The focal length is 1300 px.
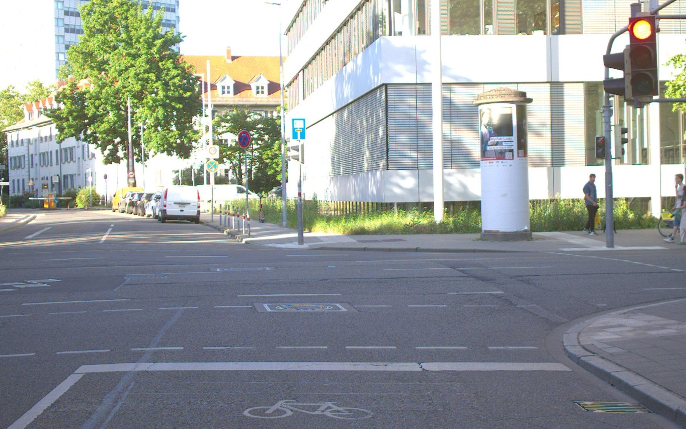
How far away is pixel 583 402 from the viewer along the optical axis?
9.84 m

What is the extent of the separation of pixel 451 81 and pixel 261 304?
88.6ft

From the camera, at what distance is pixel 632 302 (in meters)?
17.6

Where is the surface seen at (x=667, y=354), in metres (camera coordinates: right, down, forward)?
(2.95, 1.26, 11.82)

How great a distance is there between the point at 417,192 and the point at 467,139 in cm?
268

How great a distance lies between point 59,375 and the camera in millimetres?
11159

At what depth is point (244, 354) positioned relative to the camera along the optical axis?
12.3 metres

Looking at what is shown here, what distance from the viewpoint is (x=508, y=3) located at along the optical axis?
4751cm

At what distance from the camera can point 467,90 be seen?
155 ft

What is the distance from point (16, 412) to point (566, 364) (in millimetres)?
5051

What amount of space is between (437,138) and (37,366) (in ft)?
119

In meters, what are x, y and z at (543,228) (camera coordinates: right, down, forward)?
(6.16, 0.44, 39.91)

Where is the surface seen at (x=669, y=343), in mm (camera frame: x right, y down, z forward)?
(3183, 1249, 12690)

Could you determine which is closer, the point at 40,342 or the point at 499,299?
the point at 40,342

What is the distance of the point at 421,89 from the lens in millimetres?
47118

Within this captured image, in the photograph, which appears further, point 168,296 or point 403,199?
point 403,199

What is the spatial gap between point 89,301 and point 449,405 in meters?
9.65

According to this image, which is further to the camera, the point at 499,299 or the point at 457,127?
the point at 457,127

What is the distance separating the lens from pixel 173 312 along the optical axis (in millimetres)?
16296

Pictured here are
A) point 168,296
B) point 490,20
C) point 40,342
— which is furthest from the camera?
point 490,20

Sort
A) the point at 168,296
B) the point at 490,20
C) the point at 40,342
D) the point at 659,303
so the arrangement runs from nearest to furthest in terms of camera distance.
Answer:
the point at 40,342 → the point at 659,303 → the point at 168,296 → the point at 490,20

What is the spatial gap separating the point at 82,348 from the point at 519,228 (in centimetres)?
2429

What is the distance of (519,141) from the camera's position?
36.1 meters
